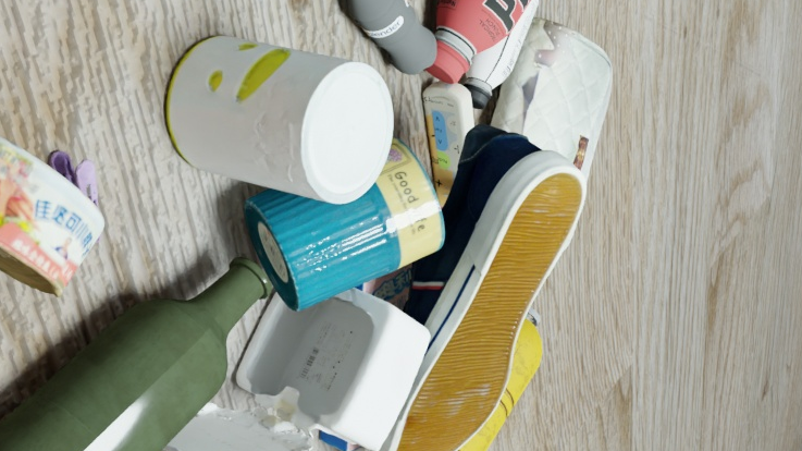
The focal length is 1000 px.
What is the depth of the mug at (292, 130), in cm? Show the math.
Edge pixels: (165, 94), (391, 142)
Physical span across the line of sight ≈ 13.4 cm
Span in pixels = √((391 − 165)² + (142 − 94)²) = 231 px
Depth = focal length × physical span / span in pixels = 1000 × 13.4 / 231 = 58.0 cm
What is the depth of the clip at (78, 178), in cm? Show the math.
Edge pixels: (48, 156), (98, 201)
Physical span across the line of sight ≈ 3.6 cm
Span in pixels = √((98 − 48)² + (201 − 156)²) = 67 px
Depth = focal length × physical span / span in pixels = 1000 × 3.6 / 67 = 53.7 cm
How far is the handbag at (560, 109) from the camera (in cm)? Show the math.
Edge pixels: (591, 40), (538, 147)
Physical span across the line of sight ≈ 10.6 cm
Span in pixels = √((591 − 538)² + (147 − 40)²) = 119 px
Depth = focal length × physical span / span in pixels = 1000 × 10.6 / 119 = 89.1 cm
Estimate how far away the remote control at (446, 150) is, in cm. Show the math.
Edge pixels: (431, 83), (445, 203)
Physical span across the line of sight ≈ 9.7 cm
Span in pixels = √((445 − 431)² + (203 − 83)²) = 121 px
Depth = focal length × physical span / span in pixels = 1000 × 9.7 / 121 = 80.2 cm
